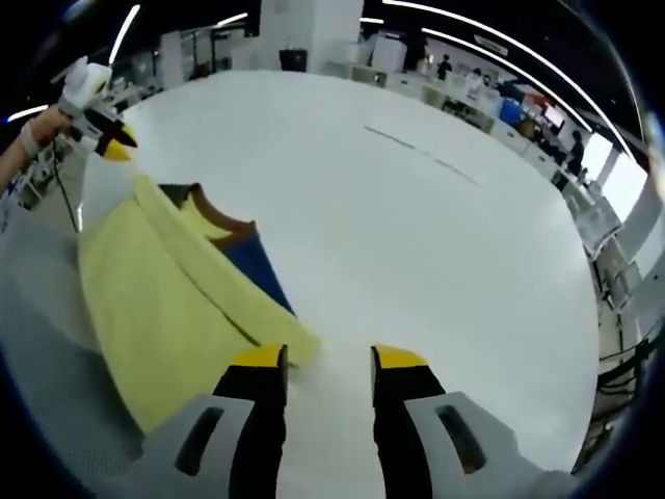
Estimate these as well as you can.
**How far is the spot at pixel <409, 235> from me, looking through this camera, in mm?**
242 mm

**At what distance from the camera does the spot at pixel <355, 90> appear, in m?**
0.718 m

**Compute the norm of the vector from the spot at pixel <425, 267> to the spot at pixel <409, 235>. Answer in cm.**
4.5 cm

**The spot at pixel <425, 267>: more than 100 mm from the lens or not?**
Yes

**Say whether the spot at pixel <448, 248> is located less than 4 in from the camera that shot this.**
No

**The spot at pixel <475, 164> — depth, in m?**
0.415 m

